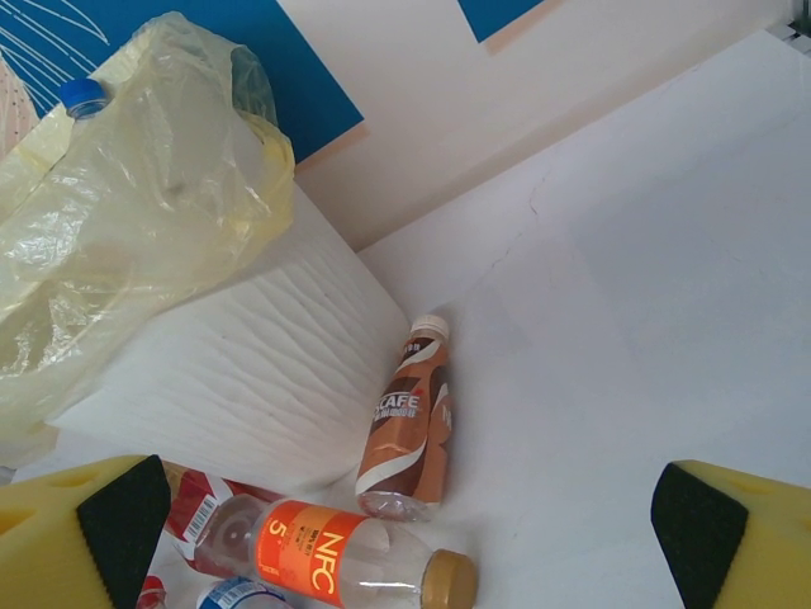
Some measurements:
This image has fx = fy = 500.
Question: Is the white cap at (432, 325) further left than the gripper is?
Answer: nope

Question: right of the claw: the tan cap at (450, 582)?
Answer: yep

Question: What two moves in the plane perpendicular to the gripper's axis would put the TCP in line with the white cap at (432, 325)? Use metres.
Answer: right 0.021 m; down 0.135 m

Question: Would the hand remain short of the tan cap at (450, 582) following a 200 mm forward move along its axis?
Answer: nope

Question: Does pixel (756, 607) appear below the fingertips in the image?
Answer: yep

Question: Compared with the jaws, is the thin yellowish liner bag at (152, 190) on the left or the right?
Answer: left

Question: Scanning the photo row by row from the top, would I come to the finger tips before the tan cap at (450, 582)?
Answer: yep

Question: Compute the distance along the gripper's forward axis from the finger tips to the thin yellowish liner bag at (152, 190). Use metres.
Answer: 0.159 m

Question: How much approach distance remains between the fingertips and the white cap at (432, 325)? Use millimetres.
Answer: 303 mm

